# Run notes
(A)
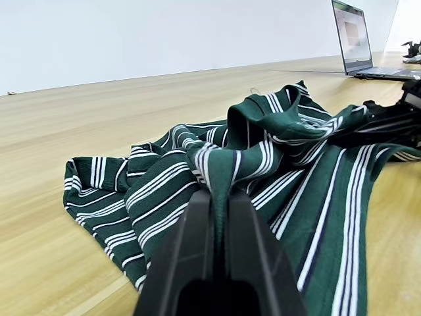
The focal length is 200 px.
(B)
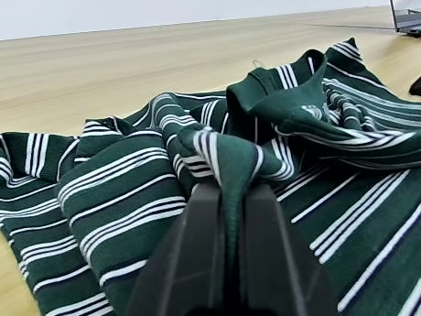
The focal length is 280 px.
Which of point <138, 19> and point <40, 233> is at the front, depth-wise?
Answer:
Point <40, 233>
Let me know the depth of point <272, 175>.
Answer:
0.113 metres
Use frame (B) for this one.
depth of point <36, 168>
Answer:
0.165 metres
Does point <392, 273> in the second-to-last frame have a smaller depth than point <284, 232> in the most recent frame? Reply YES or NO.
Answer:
NO
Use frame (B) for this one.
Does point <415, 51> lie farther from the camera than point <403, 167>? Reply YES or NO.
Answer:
YES
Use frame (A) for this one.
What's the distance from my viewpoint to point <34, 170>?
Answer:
0.212 metres
